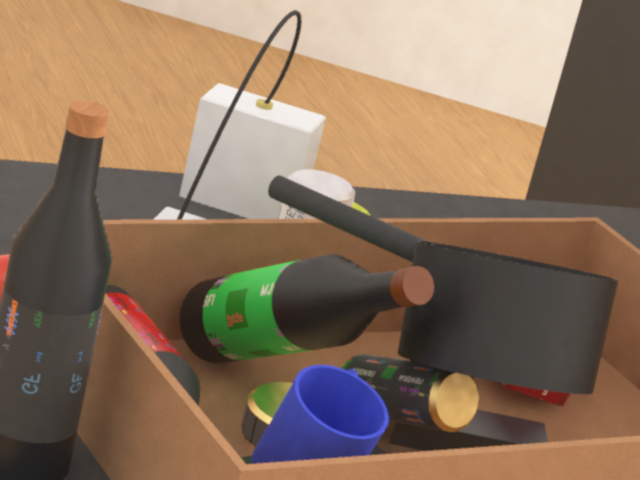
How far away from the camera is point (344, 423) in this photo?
1628 mm

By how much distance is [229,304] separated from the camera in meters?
1.767

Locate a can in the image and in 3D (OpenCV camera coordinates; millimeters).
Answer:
(419, 391), at (81, 124, 1700)

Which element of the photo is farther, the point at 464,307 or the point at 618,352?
the point at 618,352

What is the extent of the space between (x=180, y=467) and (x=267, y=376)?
1.074ft

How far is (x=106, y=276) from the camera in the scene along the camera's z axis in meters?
1.555

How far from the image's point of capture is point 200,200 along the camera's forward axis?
2178mm

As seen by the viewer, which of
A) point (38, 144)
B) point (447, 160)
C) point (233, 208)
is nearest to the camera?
point (233, 208)

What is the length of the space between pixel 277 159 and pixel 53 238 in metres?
0.640

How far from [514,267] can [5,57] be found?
9.554ft

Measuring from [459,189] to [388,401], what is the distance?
2582 mm

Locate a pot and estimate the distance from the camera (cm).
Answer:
(485, 305), 164.3 cm

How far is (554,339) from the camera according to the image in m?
1.647

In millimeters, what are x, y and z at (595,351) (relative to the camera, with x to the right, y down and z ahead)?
(223, 90, 1683)

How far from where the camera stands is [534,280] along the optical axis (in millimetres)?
1637

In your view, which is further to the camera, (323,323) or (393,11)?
(393,11)

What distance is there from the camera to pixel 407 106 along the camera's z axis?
4699 mm

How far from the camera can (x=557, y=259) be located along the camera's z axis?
2.054 metres

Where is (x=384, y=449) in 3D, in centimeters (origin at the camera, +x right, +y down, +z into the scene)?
(5.5, 17.9, 177.6)
